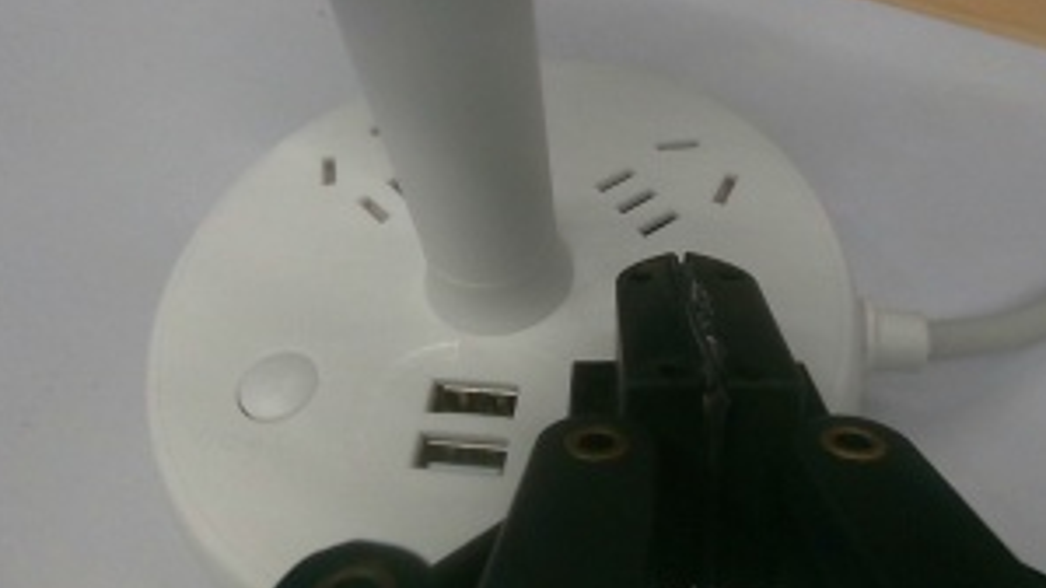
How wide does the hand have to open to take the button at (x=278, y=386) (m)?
0.012
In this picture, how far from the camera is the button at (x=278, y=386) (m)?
0.115
